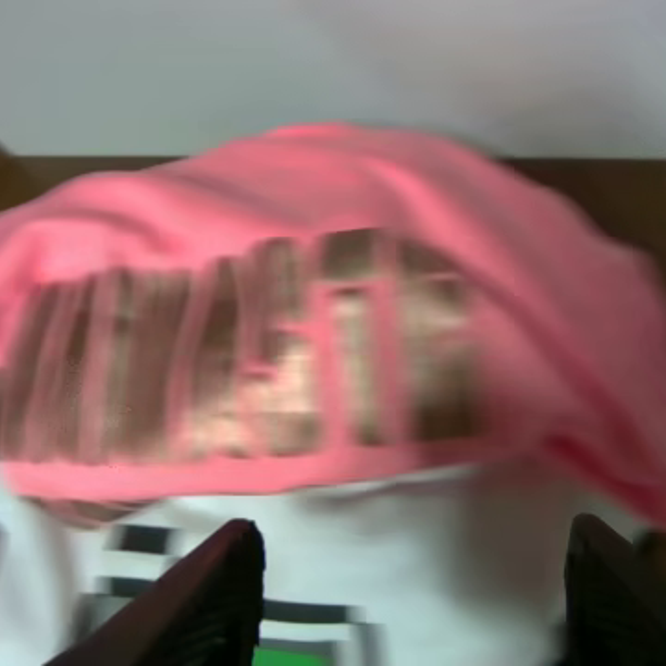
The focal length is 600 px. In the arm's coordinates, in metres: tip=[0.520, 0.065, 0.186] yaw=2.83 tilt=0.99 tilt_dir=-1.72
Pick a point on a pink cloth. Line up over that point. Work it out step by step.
Pink cloth: pixel (591, 382)
Going straight down, the gripper lands at: (475, 605)
Offset right in the picture ≈ 0.042 m
Offset up in the picture ≈ 0.063 m
Picture right, in the arm's axes = (cos(yaw), sin(yaw)) = (cos(2.83), sin(2.83)) = (-0.952, 0.307)
Picture up, in the arm's axes = (-sin(yaw), cos(yaw)) = (-0.307, -0.952)
Move = offset right × picture right + offset up × picture up = 0.042 × (-0.952, 0.307) + 0.063 × (-0.307, -0.952) = (-0.059, -0.047) m
New position = tip + move = (0.520, 0.065) + (-0.059, -0.047) = (0.461, 0.018) m
Length of the move = √((-0.059)² + (-0.047)²) = 0.075 m
Lined up before the move (within 0.02 m)? 0.075 ≥ 0.02, so no
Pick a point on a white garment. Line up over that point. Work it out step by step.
White garment: pixel (419, 555)
Going straight down, the gripper lands at: (475, 605)
Offset right in the picture ≈ -0.017 m
Offset up in the picture ≈ 0.014 m
Picture right, in the arm's axes = (cos(yaw), sin(yaw)) = (cos(2.83), sin(2.83)) = (-0.952, 0.307)
Picture up, in the arm's axes = (-sin(yaw), cos(yaw)) = (-0.307, -0.952)
Move = offset right × picture right + offset up × picture up = -0.017 × (-0.952, 0.307) + 0.014 × (-0.307, -0.952) = (0.012, -0.019) m
New position = tip + move = (0.520, 0.065) + (0.012, -0.019) = (0.532, 0.046) m
Length of the move = √(0.012² + (-0.019)²) = 0.022 m
Lined up before the move (within 0.02 m)? 0.022 ≥ 0.02, so no
